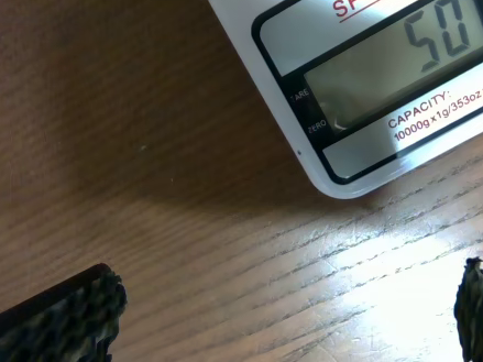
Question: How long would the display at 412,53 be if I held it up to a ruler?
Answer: Around 5.1 cm long.

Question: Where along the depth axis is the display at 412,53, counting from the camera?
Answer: About 10.2 cm.

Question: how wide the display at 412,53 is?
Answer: Maybe 1.9 cm.

